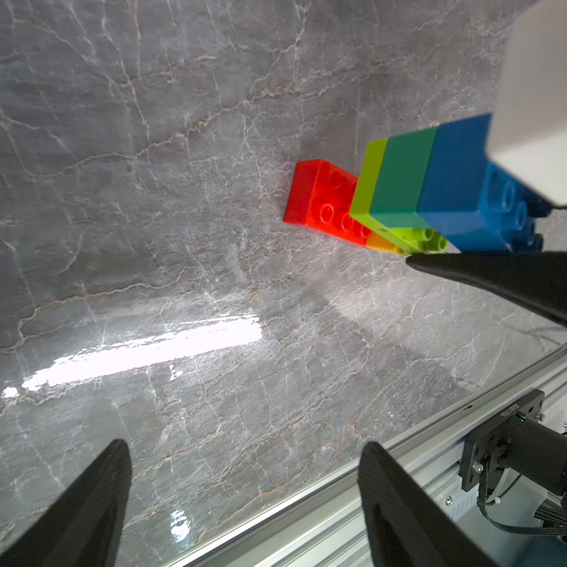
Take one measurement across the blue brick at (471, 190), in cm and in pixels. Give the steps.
True size: about 5.0 cm
Edge pixels: (435, 136), (510, 249)
Size in the image = sqrt((510 - 435)^2 + (249 - 136)^2) = 136 px
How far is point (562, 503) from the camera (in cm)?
32.8
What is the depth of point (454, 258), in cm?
14.3
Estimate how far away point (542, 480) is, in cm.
35.6
